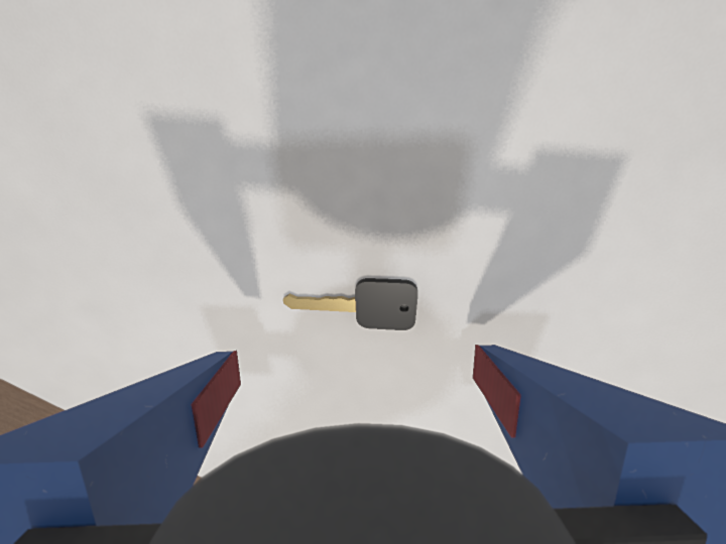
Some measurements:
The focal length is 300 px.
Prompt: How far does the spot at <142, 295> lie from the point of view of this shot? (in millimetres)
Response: It's about 144 mm away.

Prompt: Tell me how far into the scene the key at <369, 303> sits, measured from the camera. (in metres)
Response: It's 0.128 m away.

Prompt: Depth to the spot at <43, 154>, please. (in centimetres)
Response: It's 10.9 cm away.

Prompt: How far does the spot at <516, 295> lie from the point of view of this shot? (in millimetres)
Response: It's 121 mm away.

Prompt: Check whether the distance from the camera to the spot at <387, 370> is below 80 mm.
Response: Nope

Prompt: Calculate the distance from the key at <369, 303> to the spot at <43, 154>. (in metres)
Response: About 0.132 m apart.

